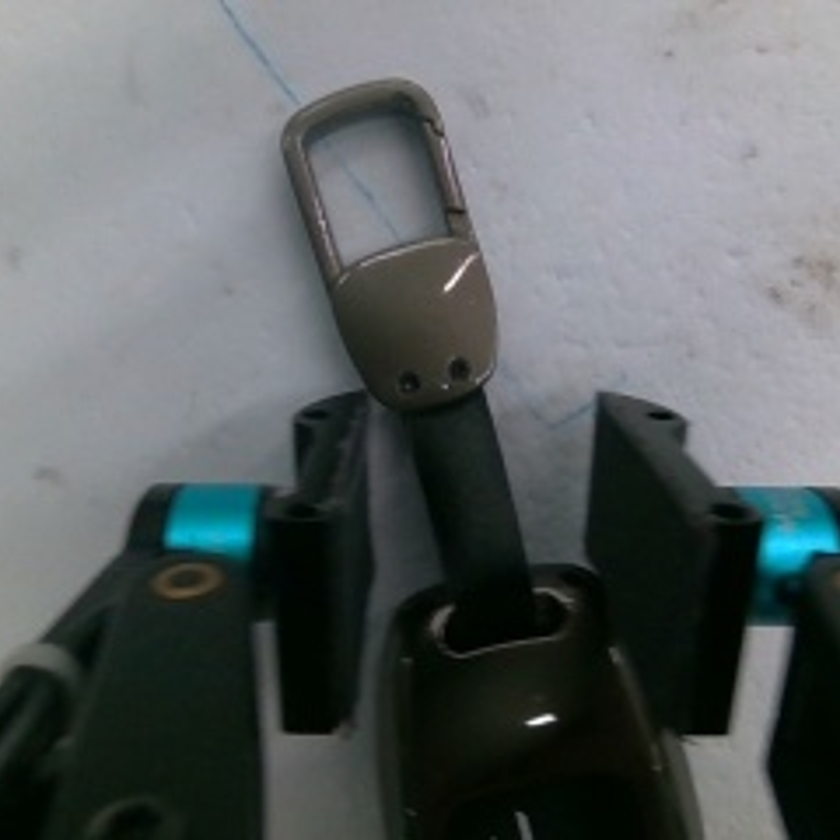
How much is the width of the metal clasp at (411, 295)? roughly 2.0 centimeters
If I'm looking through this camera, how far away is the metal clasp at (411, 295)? Roughly 9.7 centimeters.
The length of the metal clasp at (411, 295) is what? About 4.3 centimeters.
